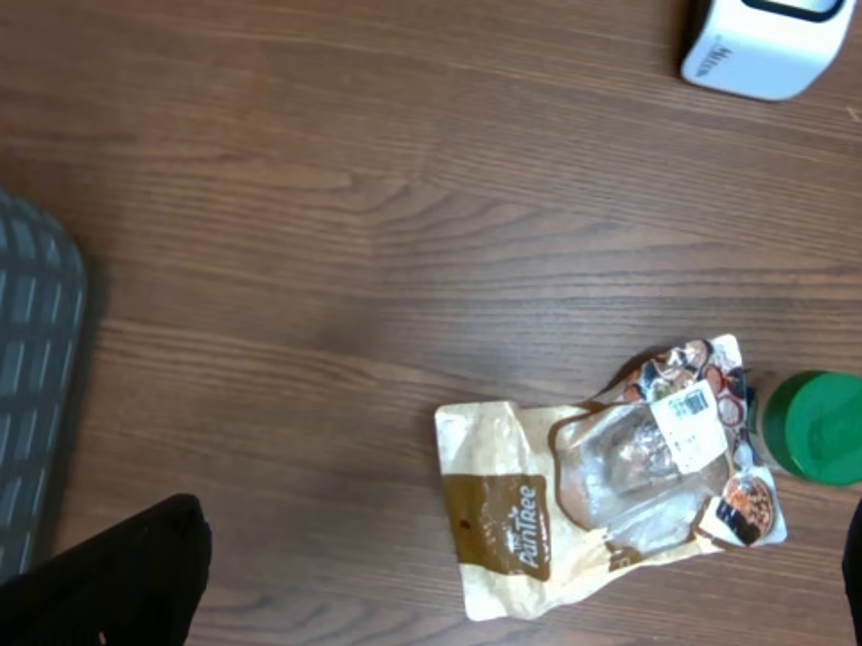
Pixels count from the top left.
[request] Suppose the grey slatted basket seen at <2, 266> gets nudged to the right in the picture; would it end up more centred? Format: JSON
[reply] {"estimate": "yes"}
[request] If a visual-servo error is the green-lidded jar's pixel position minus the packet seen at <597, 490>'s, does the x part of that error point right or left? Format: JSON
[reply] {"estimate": "right"}
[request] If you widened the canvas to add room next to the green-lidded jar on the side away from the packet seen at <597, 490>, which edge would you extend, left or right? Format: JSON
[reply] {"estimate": "right"}
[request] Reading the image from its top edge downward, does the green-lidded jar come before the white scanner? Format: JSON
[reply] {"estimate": "no"}
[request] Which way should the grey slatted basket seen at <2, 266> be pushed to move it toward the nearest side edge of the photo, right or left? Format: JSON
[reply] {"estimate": "left"}
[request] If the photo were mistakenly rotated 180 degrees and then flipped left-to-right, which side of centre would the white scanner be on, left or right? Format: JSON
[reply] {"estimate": "right"}
